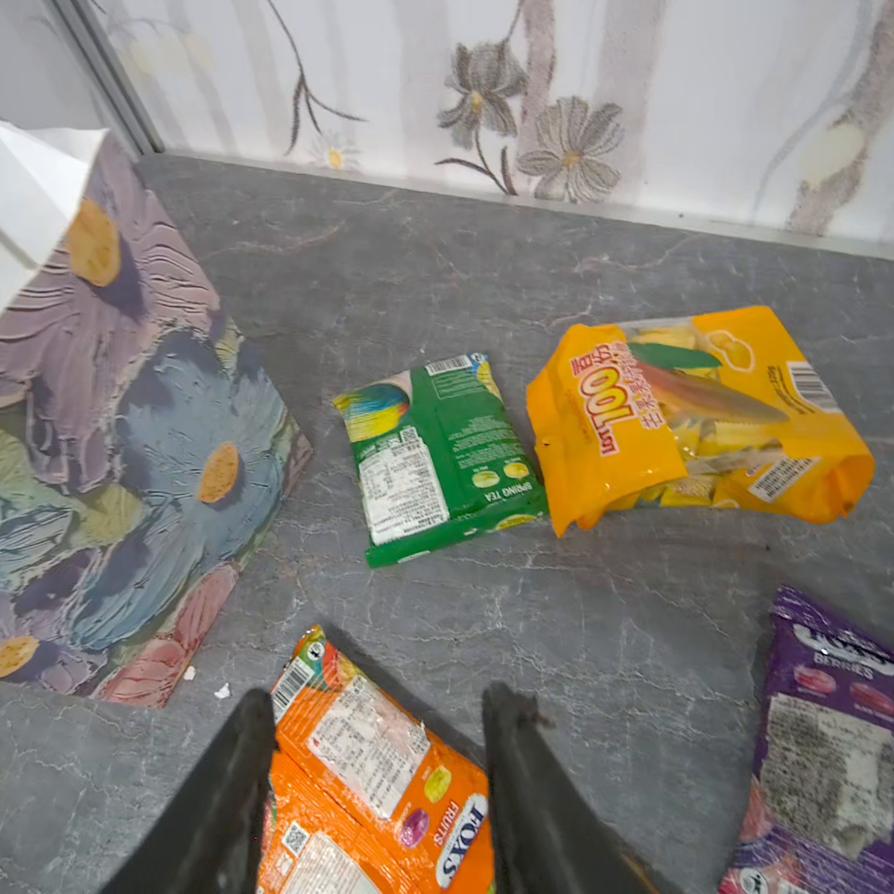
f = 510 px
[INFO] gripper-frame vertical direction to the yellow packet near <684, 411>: down
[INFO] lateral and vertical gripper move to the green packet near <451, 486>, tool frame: 5.9 cm right and 10.7 cm down
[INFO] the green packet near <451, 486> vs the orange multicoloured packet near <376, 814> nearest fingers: the orange multicoloured packet
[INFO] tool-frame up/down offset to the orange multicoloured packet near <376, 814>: 20.8 cm down
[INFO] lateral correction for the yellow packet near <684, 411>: right
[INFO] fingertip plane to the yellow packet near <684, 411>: 20.3 cm
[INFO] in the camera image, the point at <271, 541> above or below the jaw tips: above
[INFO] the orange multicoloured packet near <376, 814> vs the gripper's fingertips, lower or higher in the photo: lower
